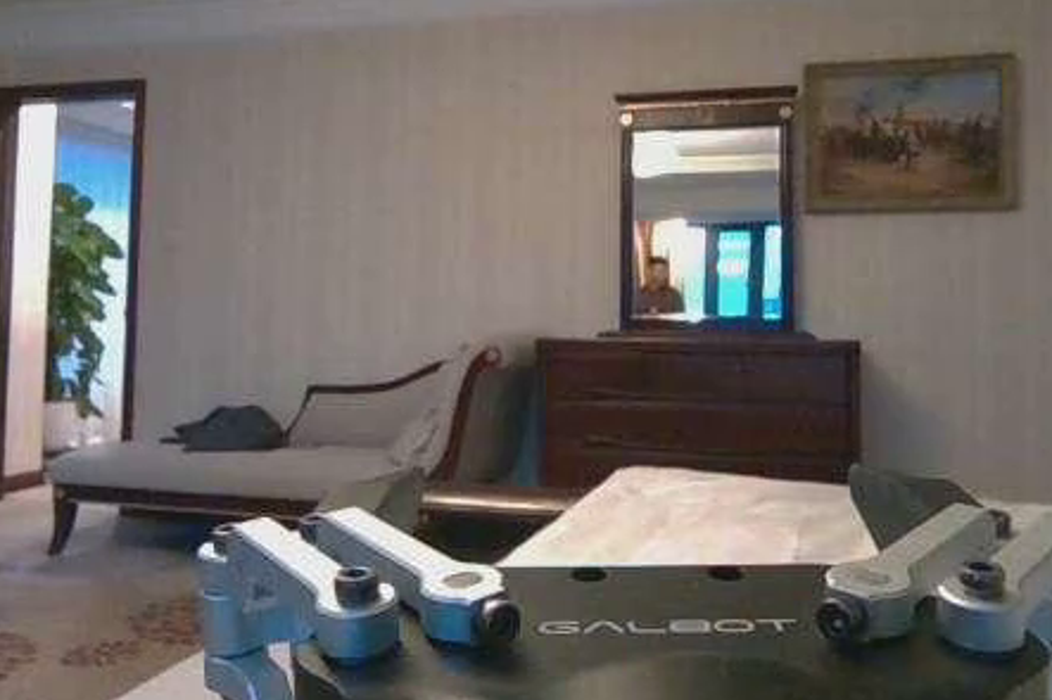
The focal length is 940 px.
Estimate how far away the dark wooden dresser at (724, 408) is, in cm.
326.6
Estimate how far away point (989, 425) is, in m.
3.48
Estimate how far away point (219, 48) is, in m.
4.30
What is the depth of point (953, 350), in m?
3.53
